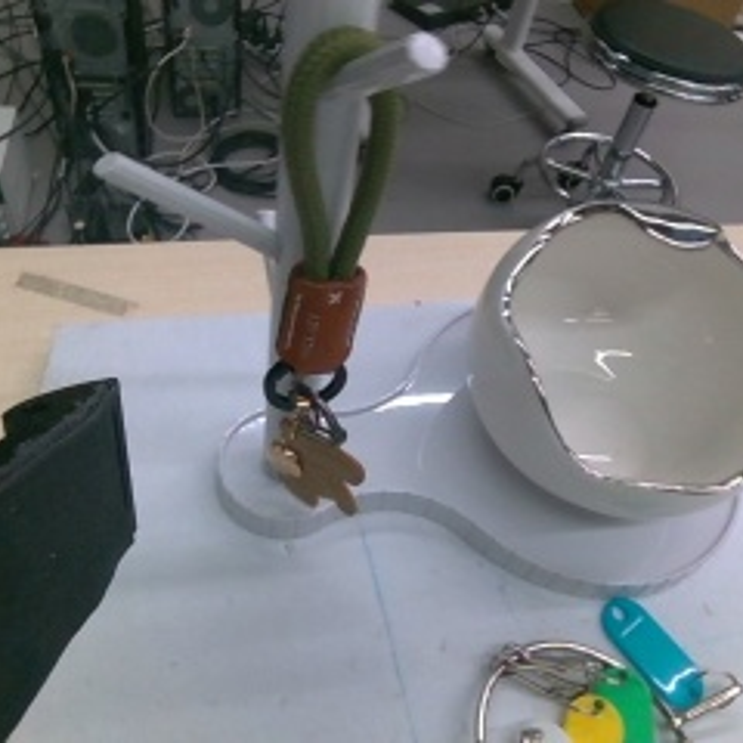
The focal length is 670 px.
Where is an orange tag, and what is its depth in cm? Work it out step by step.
Pixel: (323, 301)
Opposite edges: (282, 313), (355, 326)
Apparent size = √((355 − 282)² + (326 − 313)²) = 74 px
Actual size ≈ 2.2 cm
Depth = focal length × actual size ÷ apparent size = 670 × 2.2 ÷ 74 = 19.9 cm
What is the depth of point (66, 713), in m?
0.23
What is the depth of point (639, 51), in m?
1.16
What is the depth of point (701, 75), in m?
1.15
